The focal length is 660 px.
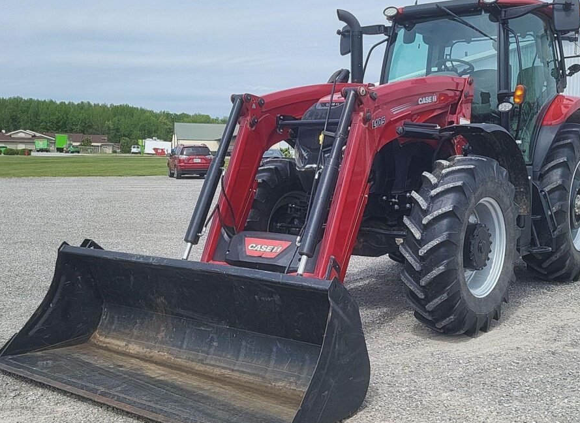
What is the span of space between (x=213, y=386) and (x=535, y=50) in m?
4.73

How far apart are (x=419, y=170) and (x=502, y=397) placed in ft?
7.90

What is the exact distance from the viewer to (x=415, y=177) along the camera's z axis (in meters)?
5.70

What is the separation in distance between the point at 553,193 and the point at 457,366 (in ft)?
9.23

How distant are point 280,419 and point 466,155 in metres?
3.25

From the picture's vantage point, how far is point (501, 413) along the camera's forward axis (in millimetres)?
3554

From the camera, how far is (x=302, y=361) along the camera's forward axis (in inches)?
152

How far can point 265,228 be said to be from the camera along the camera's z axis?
19.4 feet

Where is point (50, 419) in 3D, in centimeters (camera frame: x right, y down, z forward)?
(-129, 112, 354)

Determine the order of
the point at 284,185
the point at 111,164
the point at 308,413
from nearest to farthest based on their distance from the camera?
the point at 308,413
the point at 284,185
the point at 111,164

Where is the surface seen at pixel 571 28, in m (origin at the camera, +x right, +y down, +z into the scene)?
(2.49, -1.62, 5.78)

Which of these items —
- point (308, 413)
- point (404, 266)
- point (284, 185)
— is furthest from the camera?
point (284, 185)

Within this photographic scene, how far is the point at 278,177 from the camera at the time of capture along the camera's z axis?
6000 millimetres

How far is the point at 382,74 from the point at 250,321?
3412 millimetres

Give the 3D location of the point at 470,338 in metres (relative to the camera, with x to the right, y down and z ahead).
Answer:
(1.35, 0.95, 4.91)

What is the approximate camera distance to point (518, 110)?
20.3 feet

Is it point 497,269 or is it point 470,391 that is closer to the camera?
point 470,391

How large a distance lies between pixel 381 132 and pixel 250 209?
4.78 ft

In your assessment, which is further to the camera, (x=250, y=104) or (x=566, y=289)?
(x=566, y=289)

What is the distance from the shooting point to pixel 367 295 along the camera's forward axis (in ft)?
21.4

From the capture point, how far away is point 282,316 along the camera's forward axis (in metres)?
3.94

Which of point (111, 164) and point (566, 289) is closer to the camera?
point (566, 289)

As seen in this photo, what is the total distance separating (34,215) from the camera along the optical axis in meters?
13.6
